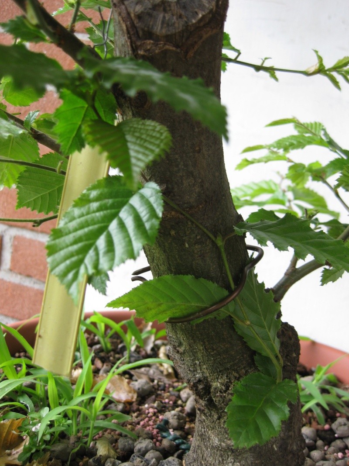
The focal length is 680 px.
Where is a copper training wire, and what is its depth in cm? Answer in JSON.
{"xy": [220, 303], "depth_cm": 32.0}
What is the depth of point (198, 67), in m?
0.287
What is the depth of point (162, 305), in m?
0.320
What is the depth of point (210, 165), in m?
0.309
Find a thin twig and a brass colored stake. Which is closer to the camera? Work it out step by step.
Thin twig: at (269, 68), depth ≈ 34.8 cm
Brass colored stake: at (55, 293), depth ≈ 30.9 cm
Depths: 30.9 < 34.8
Closer to the camera: brass colored stake
